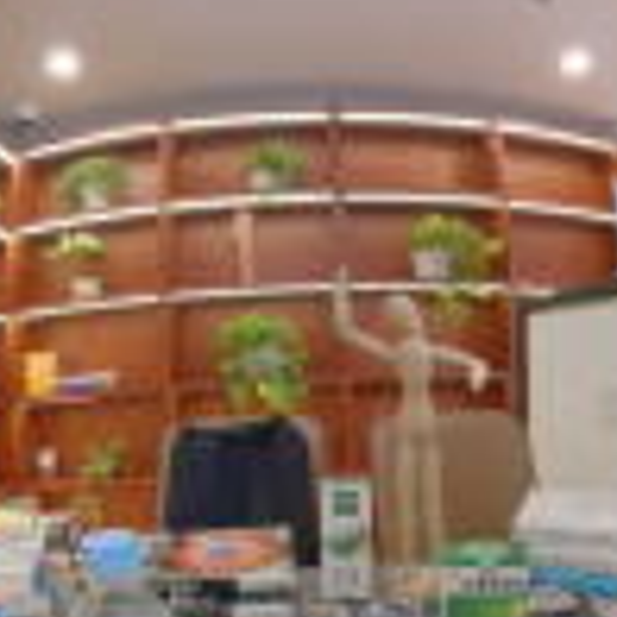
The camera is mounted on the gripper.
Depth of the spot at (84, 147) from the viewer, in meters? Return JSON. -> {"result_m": 2.575}
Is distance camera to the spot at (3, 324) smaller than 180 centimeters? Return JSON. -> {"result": false}
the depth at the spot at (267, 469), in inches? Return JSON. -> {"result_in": 44.2}
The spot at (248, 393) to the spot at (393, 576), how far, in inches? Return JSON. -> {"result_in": 71.7}
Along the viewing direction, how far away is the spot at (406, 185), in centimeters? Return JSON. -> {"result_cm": 269.0}
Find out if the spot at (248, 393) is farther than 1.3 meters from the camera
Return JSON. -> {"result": true}
